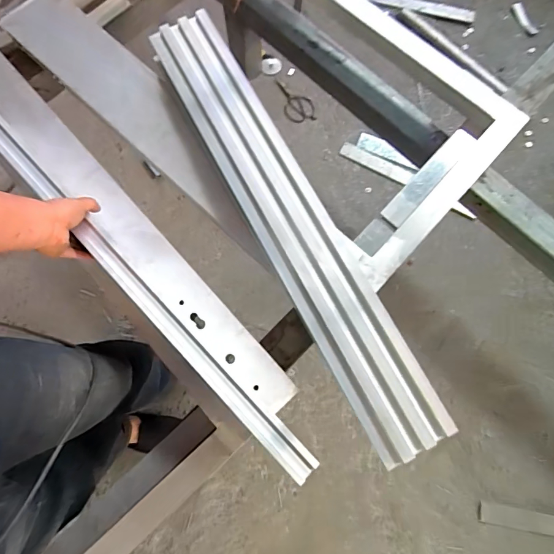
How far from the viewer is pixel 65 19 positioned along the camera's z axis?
88.9 cm

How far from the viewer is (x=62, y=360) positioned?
1.968 feet

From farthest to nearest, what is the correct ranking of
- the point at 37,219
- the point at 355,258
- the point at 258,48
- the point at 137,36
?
1. the point at 258,48
2. the point at 137,36
3. the point at 355,258
4. the point at 37,219

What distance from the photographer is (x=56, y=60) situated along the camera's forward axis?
0.849 metres

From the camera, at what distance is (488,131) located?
85.2 cm

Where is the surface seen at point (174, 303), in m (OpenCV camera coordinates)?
(-0.193, 0.049, 0.744)

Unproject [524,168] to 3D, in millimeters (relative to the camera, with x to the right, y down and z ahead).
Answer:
(909, -399, 1398)

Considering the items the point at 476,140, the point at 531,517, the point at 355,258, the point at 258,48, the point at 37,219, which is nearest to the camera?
the point at 37,219

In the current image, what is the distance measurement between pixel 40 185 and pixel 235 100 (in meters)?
0.373

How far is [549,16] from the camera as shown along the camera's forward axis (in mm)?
1614

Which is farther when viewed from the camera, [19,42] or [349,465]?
[349,465]

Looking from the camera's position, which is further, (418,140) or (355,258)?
(418,140)

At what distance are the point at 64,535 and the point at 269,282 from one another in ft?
2.539

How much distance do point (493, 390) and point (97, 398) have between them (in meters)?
1.103

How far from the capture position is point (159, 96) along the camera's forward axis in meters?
0.843

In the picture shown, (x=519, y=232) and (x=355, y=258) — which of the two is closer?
(x=355, y=258)

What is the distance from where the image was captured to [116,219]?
0.776 metres

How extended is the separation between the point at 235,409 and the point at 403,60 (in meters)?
0.870

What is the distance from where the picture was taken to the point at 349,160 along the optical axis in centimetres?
135.9

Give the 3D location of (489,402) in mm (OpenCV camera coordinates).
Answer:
(646, 382, 1175)

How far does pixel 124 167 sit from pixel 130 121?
1.888ft

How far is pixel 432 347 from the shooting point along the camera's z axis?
121.8 cm

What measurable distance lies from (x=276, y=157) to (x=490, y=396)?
987 mm
